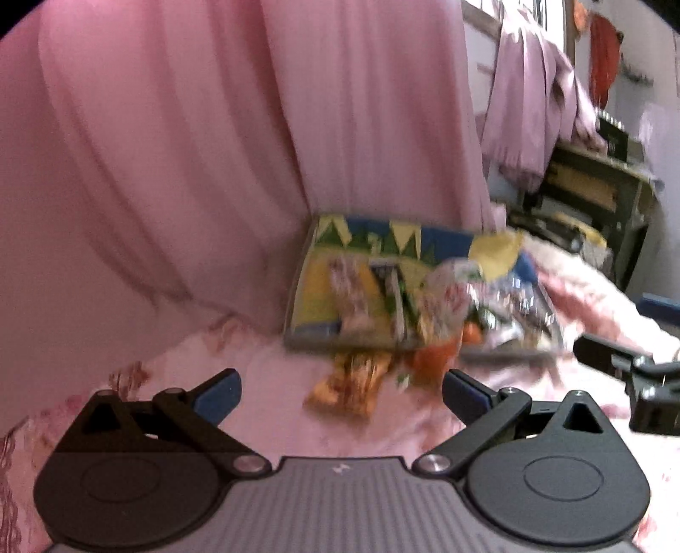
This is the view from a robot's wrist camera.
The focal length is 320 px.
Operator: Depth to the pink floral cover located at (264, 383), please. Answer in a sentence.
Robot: Its depth is about 30.0 cm.
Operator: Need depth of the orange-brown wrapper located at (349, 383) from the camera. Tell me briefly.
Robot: 30.1 cm from the camera.
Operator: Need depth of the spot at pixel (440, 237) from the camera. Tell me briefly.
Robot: Around 51.0 cm.
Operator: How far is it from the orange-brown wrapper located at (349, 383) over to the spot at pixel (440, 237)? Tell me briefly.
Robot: Roughly 32.0 cm in a straight line.
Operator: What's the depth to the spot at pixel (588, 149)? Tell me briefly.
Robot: About 59.9 cm.
